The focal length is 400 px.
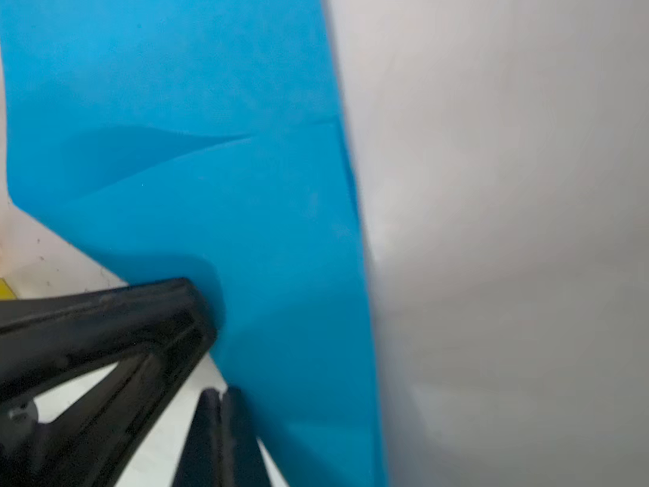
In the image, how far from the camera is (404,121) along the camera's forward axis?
0.064 m

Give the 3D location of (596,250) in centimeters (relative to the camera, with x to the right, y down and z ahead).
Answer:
(3.3, 0.0, 6.2)

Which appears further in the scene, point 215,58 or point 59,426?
point 59,426

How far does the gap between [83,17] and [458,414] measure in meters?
0.109

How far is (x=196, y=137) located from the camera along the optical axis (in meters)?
0.078

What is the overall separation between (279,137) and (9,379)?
6.8cm

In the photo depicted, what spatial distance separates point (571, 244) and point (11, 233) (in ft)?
0.614

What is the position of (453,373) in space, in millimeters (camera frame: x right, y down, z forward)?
(20, 20, 79)

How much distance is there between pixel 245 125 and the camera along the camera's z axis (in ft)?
0.239

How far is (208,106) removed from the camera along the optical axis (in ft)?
0.243

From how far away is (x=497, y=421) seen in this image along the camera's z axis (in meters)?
0.079

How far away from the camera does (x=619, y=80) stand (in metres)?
0.054

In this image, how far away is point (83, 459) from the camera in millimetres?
90

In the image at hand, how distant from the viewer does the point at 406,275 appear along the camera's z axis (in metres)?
0.075

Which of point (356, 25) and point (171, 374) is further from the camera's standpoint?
point (171, 374)

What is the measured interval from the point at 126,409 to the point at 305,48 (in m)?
0.085

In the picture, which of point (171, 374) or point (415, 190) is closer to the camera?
point (415, 190)

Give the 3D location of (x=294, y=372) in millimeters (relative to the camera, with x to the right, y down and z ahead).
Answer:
(-8, 26, 94)

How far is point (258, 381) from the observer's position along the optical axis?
100mm

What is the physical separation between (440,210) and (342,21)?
31 mm
